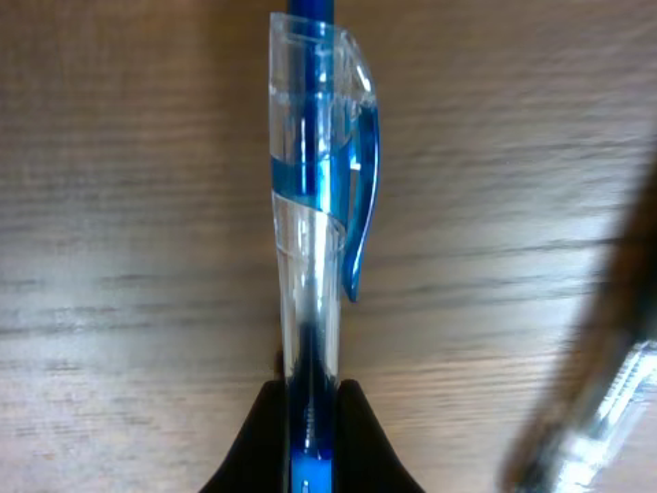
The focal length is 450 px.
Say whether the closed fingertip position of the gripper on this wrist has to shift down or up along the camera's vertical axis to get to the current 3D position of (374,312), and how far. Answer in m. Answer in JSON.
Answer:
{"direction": "up", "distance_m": 0.020}

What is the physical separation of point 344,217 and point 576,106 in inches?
1.68

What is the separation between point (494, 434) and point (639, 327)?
43 mm

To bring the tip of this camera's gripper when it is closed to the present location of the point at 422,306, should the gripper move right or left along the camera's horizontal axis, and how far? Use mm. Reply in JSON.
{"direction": "right", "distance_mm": 22}

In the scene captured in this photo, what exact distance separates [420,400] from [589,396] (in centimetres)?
4.3

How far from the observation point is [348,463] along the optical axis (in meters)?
0.06

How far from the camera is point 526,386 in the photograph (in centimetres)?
10.6

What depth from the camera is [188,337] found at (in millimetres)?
91

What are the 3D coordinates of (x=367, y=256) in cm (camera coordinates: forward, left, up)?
(8.5, -0.7, -0.2)

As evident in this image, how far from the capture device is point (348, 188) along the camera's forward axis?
74mm

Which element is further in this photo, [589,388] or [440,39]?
[589,388]

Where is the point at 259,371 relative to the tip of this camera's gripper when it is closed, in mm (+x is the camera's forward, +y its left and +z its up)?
(3, 12, 6)

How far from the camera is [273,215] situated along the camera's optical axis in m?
0.08

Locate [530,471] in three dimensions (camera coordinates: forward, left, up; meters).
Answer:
(0.123, -0.056, -0.063)

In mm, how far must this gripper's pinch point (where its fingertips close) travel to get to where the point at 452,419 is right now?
38

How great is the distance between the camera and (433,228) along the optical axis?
83 mm

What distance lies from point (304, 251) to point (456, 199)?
2.9 centimetres

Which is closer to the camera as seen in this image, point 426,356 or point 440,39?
point 440,39

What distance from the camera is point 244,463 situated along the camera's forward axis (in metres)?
0.06

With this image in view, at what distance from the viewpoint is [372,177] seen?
0.07 m

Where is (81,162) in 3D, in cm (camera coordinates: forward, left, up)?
(7.2, 4.1, 1.4)

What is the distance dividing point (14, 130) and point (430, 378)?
9.4cm

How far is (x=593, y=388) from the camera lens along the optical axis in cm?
10.9

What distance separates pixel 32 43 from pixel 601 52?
8.6cm

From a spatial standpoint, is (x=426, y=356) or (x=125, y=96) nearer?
(x=125, y=96)
